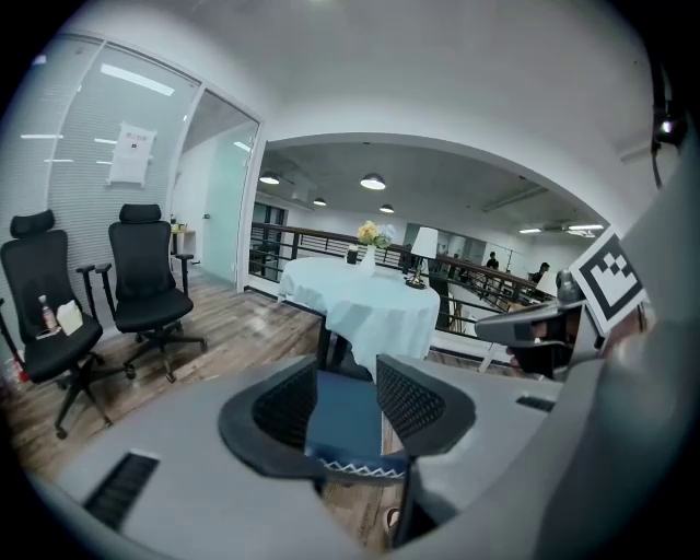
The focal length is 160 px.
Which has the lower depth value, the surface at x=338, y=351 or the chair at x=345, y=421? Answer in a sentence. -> In the comparison between the surface at x=338, y=351 and the chair at x=345, y=421, the closer to the camera is the chair at x=345, y=421.
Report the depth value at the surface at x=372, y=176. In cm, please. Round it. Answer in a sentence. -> Seen from the camera, the surface at x=372, y=176 lies at a depth of 292 centimeters.
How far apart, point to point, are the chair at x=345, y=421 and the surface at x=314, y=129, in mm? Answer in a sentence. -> The distance of the chair at x=345, y=421 from the surface at x=314, y=129 is about 2523 millimeters.
